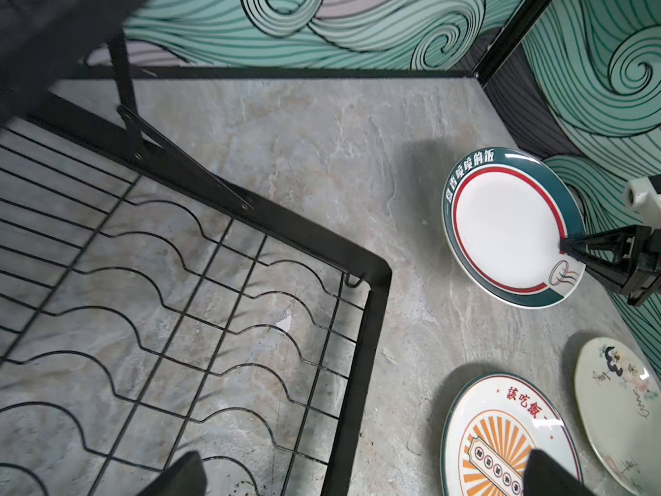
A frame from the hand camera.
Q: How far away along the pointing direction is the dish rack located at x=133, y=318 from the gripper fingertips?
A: about 165 mm
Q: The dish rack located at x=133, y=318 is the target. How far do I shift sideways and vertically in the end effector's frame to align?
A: left 191 mm, down 67 mm
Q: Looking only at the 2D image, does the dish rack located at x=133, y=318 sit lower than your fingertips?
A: no
